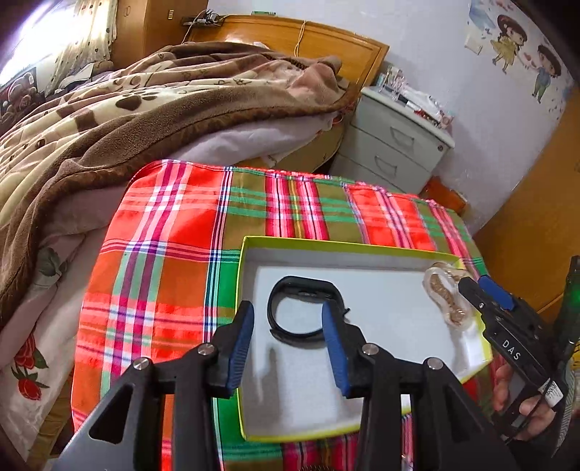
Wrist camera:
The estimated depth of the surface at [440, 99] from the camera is 75.6 centimetres.
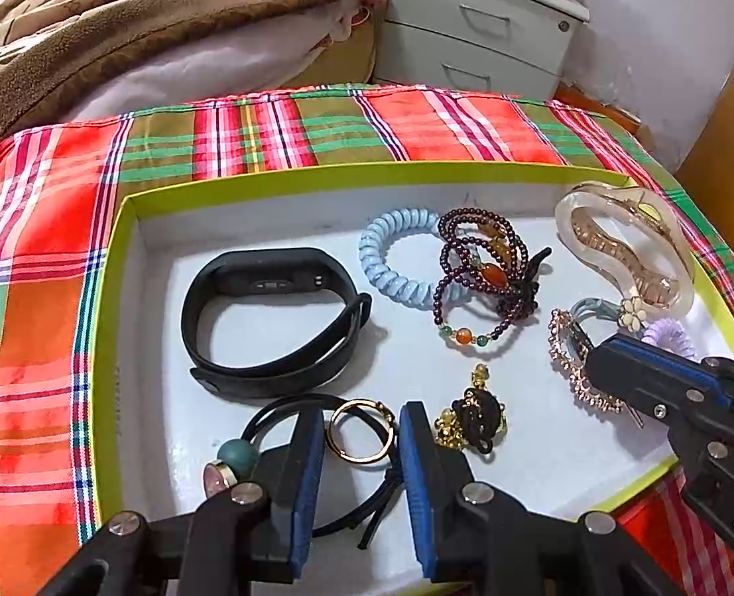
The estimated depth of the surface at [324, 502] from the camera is 11.1 centimetres.
